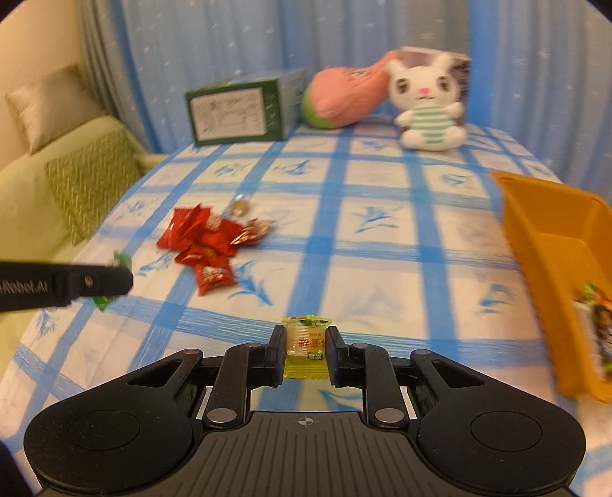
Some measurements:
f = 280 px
In three-dimensional space, how far apart are the spot at 535,216 and the yellow-wrapped candy at 306,344 (mm)? A rough figure will do.
335

Is the spot at 423,284 or is the spot at 406,207 the farther one from the camera?
spot at 406,207

